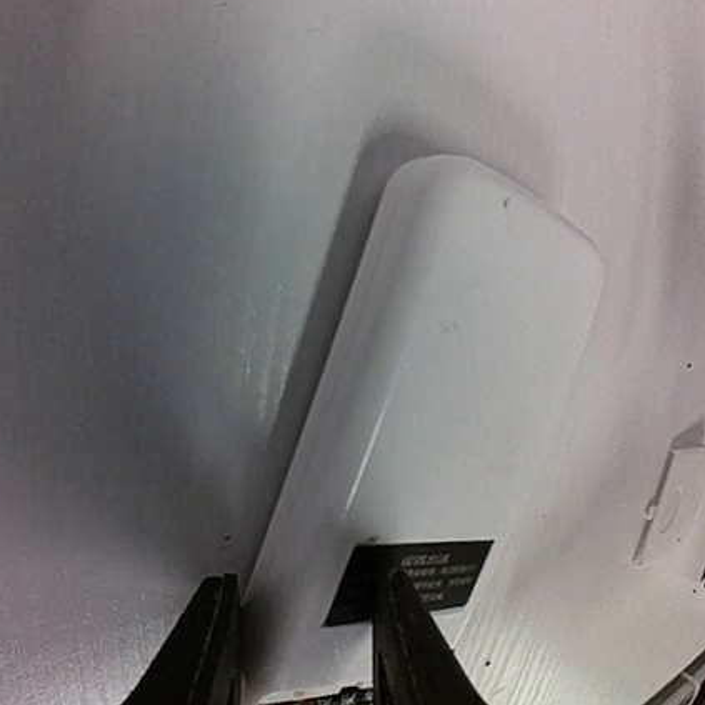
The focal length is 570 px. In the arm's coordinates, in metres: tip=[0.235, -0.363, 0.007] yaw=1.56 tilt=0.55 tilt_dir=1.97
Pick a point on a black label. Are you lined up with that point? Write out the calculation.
Black label: at (444, 570)
Where the gripper would land: (303, 603)
Gap right in the image ≈ 0.027 m
Gap up in the image ≈ 0.001 m
Image right, in the arm's axes = (cos(yaw), sin(yaw)) = (cos(1.56), sin(1.56)) = (0.011, 1.000)
Image up, in the arm's axes = (-sin(yaw), cos(yaw)) = (-1.000, 0.011)
Move = gap right × image right + gap up × image up = 0.027 × (0.011, 1.000) + 0.001 × (-1.000, 0.011) = (-0.001, 0.027) m
Goal = tip + move = (0.235, -0.363) + (-0.001, 0.027) = (0.234, -0.336) m
Distance to move = √((-0.001)² + 0.027²) = 0.027 m
Lined up (within 0.02 m)? 0.027 ≥ 0.02, so no
